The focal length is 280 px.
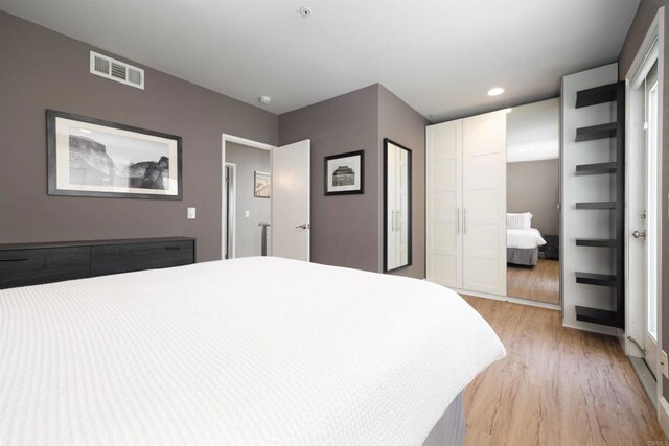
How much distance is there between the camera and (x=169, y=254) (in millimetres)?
2469

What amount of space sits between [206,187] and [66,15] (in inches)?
64.6

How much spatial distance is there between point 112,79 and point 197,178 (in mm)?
1072

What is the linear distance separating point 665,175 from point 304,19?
239 centimetres

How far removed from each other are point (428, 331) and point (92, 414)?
77 centimetres

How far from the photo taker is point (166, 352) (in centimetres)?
60

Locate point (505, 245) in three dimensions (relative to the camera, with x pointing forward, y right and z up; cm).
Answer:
(341, 211, -28)

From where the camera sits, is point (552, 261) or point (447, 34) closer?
point (447, 34)

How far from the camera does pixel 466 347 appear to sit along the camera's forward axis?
3.14 feet

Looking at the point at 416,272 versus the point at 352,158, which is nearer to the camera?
the point at 352,158

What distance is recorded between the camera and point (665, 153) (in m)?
1.44

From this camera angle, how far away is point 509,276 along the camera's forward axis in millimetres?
3436

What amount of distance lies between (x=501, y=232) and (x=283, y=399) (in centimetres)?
369

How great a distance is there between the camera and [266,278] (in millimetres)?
1296

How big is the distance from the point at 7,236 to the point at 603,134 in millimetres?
4811

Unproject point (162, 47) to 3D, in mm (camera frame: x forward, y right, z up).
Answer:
(2375, -1479, 1511)

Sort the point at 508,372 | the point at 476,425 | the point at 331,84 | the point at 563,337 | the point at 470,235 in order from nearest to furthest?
1. the point at 476,425
2. the point at 508,372
3. the point at 563,337
4. the point at 331,84
5. the point at 470,235

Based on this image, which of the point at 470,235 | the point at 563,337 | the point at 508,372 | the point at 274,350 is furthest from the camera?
the point at 470,235

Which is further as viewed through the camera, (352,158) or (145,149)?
(352,158)

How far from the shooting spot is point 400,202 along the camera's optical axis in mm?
3475

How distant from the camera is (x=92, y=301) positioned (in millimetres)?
934

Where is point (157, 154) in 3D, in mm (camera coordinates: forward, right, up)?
(2721, -1746, 680)

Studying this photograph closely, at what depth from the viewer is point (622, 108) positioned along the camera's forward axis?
2.21 meters
